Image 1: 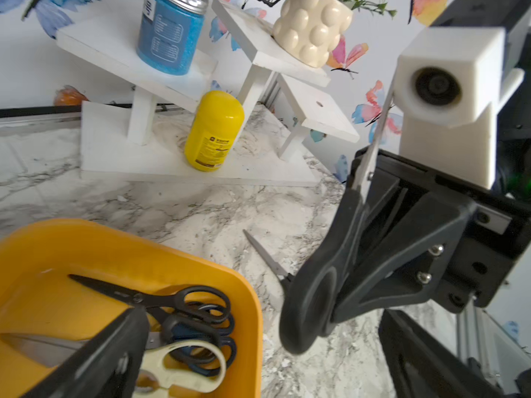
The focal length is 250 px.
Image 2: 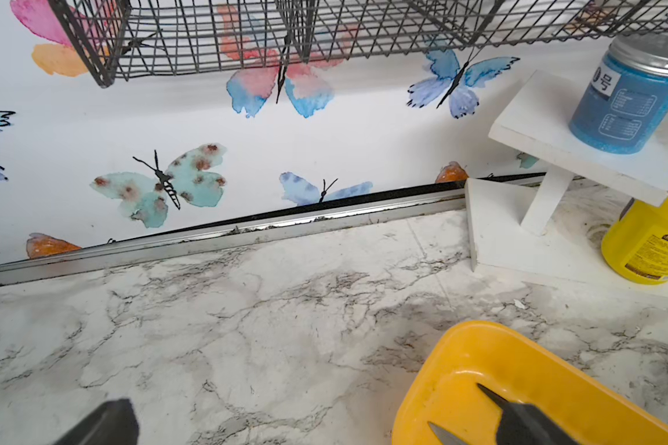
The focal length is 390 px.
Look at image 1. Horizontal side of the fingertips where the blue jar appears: left
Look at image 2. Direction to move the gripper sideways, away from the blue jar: left.
